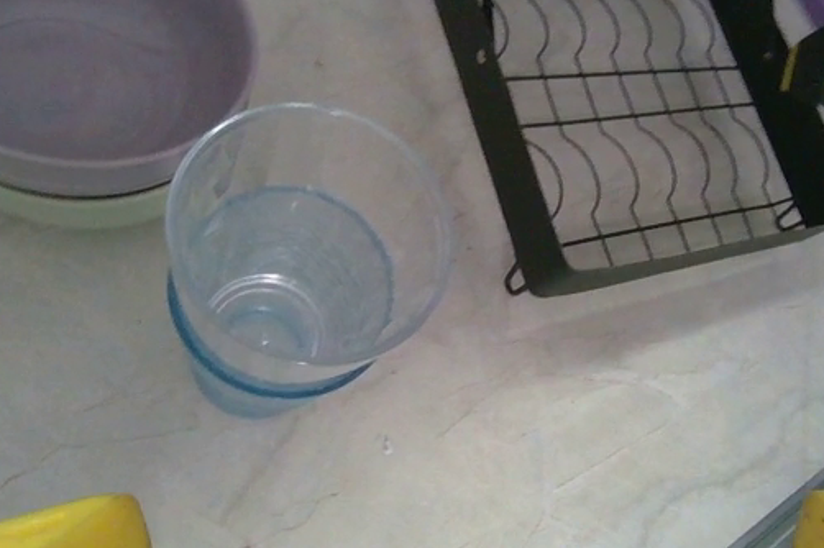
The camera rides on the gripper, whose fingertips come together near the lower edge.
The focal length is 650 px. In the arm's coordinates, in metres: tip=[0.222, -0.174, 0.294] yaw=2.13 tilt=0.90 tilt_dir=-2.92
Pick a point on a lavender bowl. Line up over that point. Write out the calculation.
Lavender bowl: at (104, 36)
Spot straight below the gripper: (260, 538)
Gap right in the picture ~ -0.109 m
Gap up in the picture ~ 0.238 m
Picture right, in the arm's axes = (cos(yaw), sin(yaw)) = (cos(2.13), sin(2.13)) = (-0.531, 0.848)
Picture up, in the arm's axes = (-sin(yaw), cos(yaw)) = (-0.848, -0.531)
Move = gap right * picture right + gap up * picture up = -0.109 * (-0.531, 0.848) + 0.238 * (-0.848, -0.531) = (-0.144, -0.219) m
Goal = tip + move = (0.222, -0.174) + (-0.144, -0.219) = (0.078, -0.393) m
Distance to move = sqrt((-0.144)**2 + (-0.219)**2) = 0.262 m
Lined up before the move (within 0.02 m)? 0.262 >= 0.02, so no
